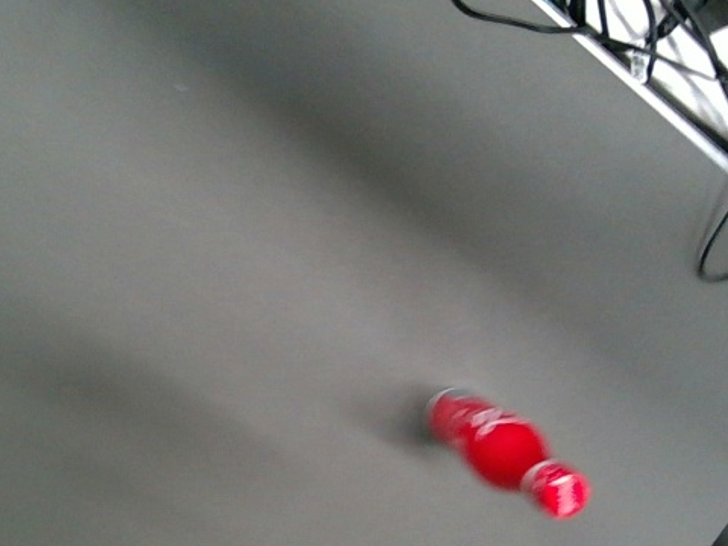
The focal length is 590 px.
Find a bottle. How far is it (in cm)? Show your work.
Pixel: (496, 442)
Edges: (483, 479), (532, 425)
Size in pixels = sqrt((532 - 483)^2 + (479 - 425)^2) = 73 px
Physical size ≈ 4.8 cm
Depth = focal length * physical size / size in pixels = 590 * 4.8 / 73 = 38.8 cm
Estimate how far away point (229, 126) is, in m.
0.455
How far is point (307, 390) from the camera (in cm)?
49.2
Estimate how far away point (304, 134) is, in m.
0.463
